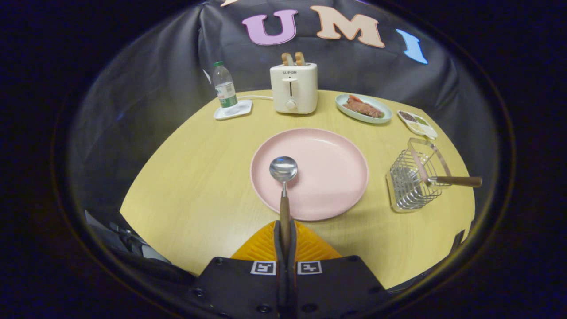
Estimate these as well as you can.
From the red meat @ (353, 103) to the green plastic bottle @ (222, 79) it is 44.2 cm.
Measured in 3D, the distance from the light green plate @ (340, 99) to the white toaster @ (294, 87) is 21.9 cm.
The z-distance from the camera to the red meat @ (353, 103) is 40.5 cm.
